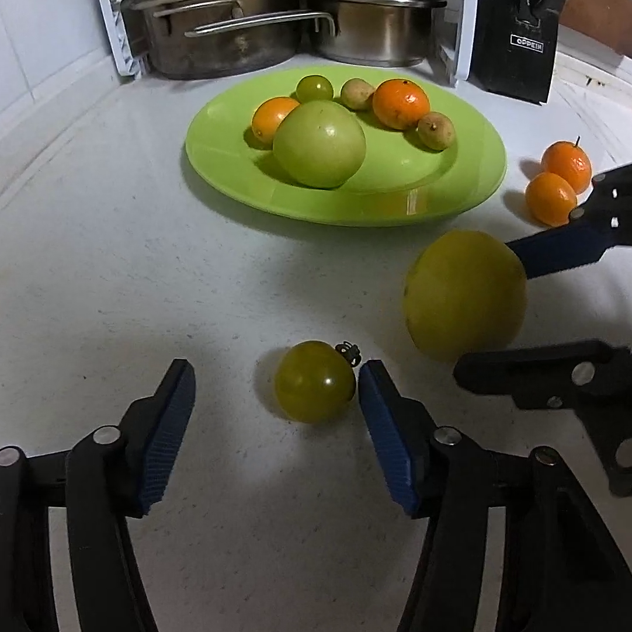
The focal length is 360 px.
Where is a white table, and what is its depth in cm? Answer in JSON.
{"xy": [47, 288], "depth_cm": 18.0}
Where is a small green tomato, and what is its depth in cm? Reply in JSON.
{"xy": [314, 381], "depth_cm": 11.3}
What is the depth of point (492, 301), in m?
0.103
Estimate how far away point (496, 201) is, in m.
0.195
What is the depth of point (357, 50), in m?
0.342
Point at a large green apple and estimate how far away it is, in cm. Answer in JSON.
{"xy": [319, 145], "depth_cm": 17.0}
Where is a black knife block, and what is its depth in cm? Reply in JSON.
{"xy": [523, 25], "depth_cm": 24.0}
